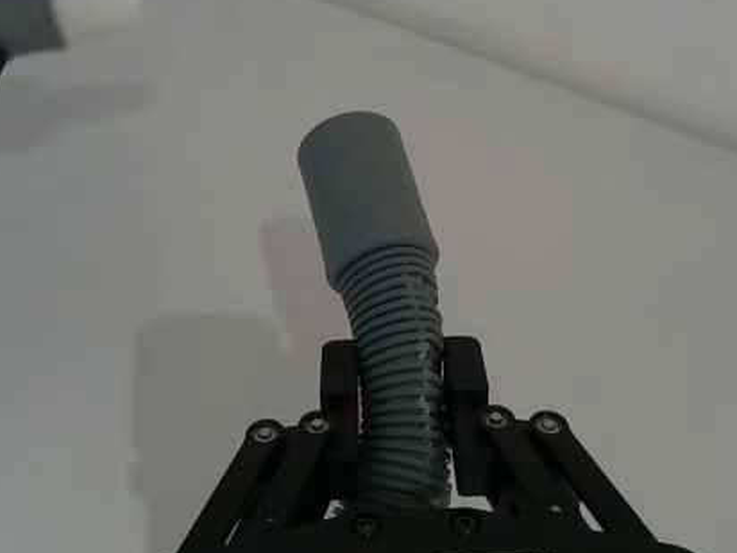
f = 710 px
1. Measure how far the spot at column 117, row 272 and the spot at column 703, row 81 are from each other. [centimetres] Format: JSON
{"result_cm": 32}
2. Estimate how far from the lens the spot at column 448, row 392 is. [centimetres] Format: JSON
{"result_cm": 16}
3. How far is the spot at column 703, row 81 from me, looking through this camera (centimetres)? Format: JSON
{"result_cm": 38}
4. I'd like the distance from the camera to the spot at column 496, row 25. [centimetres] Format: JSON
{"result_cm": 41}
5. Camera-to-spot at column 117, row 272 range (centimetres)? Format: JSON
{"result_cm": 28}
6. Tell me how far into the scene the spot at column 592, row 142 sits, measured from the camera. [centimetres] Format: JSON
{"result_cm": 38}
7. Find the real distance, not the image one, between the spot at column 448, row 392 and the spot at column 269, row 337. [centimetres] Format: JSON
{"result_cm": 13}
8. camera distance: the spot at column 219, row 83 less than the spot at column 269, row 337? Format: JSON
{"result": false}
